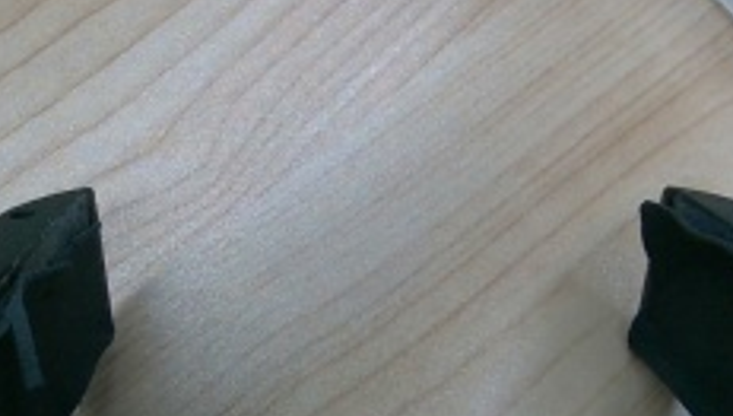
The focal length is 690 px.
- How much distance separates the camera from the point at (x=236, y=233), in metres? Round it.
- In this image, the depth of the point at (x=236, y=233) is roughly 0.11 m.
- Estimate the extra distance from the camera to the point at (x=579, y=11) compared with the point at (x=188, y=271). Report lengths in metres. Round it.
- The additional distance from the camera to the point at (x=579, y=11), beyond the point at (x=188, y=271), is 0.03 m.
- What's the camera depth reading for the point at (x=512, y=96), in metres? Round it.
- The point at (x=512, y=96) lies at roughly 0.12 m from the camera.
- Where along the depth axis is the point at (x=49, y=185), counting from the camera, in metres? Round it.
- The depth of the point at (x=49, y=185) is 0.11 m.
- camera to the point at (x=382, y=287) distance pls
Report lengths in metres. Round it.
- The camera sees the point at (x=382, y=287) at a depth of 0.10 m.
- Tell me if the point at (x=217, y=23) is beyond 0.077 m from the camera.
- yes
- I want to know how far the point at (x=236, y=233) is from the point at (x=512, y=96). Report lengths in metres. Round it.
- Straight-line distance, the point at (x=236, y=233) to the point at (x=512, y=96): 0.05 m.
